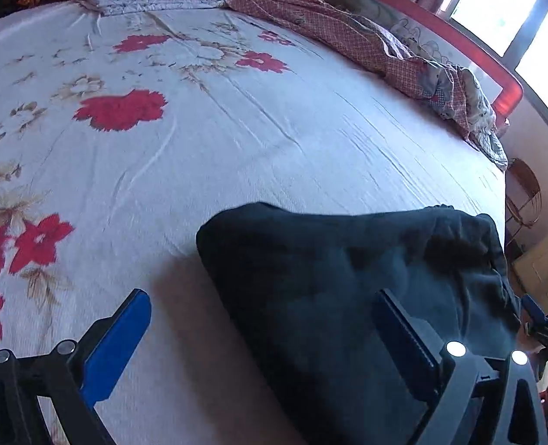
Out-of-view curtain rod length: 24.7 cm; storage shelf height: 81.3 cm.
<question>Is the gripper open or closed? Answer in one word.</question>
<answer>Open</answer>
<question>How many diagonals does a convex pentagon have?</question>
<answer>A convex pentagon has five diagonals.</answer>
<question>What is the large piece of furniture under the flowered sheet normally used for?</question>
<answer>Sleeping or resting</answer>
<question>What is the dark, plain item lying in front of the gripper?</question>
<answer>It is a dark piece of cloth that looks like a garment.</answer>
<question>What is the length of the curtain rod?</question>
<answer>24.7 cm</answer>
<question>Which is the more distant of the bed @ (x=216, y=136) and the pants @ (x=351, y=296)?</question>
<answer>That would be the bed.</answer>
